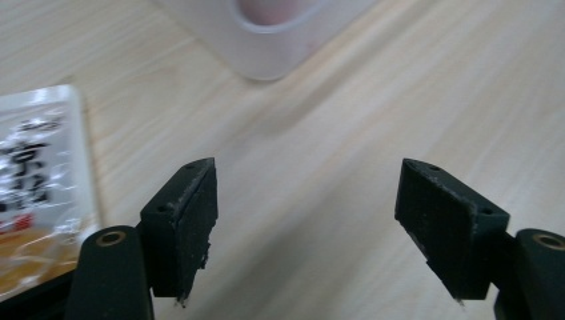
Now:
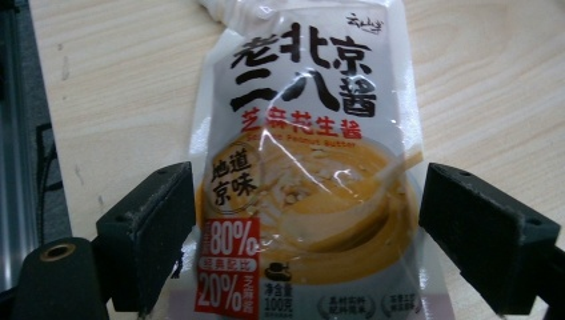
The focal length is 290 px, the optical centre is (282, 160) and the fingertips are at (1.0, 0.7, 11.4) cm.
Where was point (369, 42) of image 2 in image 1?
[46, 138]
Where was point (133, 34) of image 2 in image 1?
out of view
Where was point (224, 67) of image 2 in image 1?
out of view
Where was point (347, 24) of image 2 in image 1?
[21, 131]
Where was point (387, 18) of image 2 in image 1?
[68, 110]
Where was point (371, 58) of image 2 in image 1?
[47, 152]
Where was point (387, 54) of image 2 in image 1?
[65, 142]
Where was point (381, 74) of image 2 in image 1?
[58, 162]
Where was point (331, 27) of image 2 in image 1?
[4, 139]
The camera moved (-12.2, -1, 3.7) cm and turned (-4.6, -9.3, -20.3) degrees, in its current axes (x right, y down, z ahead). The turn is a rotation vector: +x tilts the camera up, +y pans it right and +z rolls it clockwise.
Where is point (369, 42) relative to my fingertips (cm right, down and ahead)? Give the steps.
In image 1: (46, 138)
Lens distortion: small
With the camera's turn undone = (46, 138) rotated by (4.6, 9.3, 20.3) degrees = (135, 52)
Disparity in x = 135 - 369 = -234 px
Pixels from centre = 135 - 282 = -147 px
Depth = (focal length · move right - pixels from centre · move ahead) / disparity = (290 · (-12.2) - (-147) · 3.7) / (-234) = (-3538 - (-543.9)) / (-234) = -2994.1 / (-234) = 12.8 cm
Right of the camera = (x - centre x) · depth / focal length = (369 - 282) · 12.8 / 290 = 3.8 cm
Down from the camera = (y - centre y) · depth / focal length = (42 - 160) · 12.8 / 290 = -5.2 cm
Offset = (right, down, depth) - fingertips = (3.8, -5.2, 12.8) - (1.0, 0.7, 11.4) = (2.8, -5.9, 1.4) cm
Is that point where the fingertips would close? no
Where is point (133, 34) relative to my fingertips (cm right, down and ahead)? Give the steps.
In image 1: out of view, so can't triangulate
Depth ≈ 14.0 cm
Right of the camera = (x - centre x) · depth / focal length = (133 - 282) · 14.0 / 290 = -7.2 cm
Down from the camera = (y - centre y) · depth / focal length = (34 - 160) · 14.0 / 290 = -6.1 cm
Offset = (right, down, depth) - fingertips = (-7.2, -6.1, 14.0) - (1.0, 0.7, 11.4) = (-8.2, -6.8, 2.6) cm
Is that point where the fingertips would close? no
